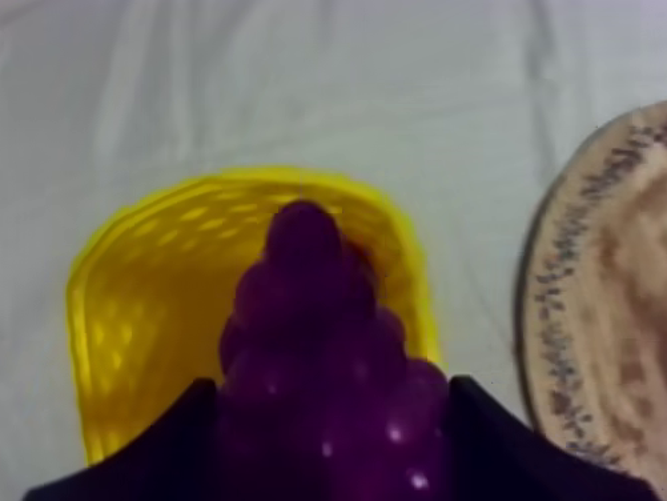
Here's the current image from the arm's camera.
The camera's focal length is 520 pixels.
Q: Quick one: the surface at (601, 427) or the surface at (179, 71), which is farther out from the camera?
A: The surface at (179, 71) sits farther back.
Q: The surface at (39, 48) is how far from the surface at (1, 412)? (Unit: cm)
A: They're about 36.1 cm apart.
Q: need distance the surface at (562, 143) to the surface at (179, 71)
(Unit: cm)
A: It's about 31.1 cm.
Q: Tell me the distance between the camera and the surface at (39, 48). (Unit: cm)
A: Close to 43.2 cm.
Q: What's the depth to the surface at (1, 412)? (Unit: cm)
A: The depth is 39.4 cm.
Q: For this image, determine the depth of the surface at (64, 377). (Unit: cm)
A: Its depth is about 38.6 cm.
